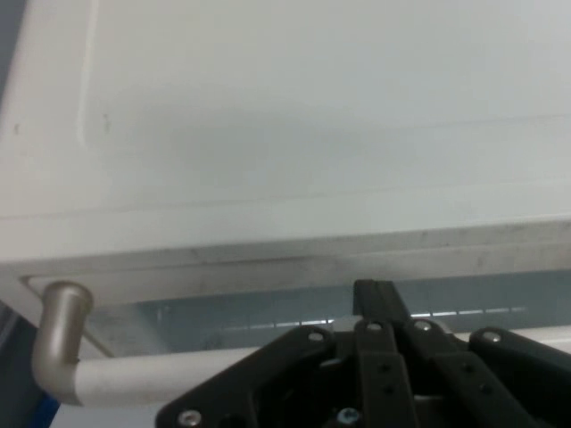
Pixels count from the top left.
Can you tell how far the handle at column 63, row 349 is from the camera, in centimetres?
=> Roughly 23 centimetres from the viewpoint.
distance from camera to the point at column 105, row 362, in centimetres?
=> Maybe 22 centimetres.
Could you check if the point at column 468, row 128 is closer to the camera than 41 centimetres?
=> Yes
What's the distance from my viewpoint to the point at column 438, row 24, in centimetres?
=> Approximately 28 centimetres.
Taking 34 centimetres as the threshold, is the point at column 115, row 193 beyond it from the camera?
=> No
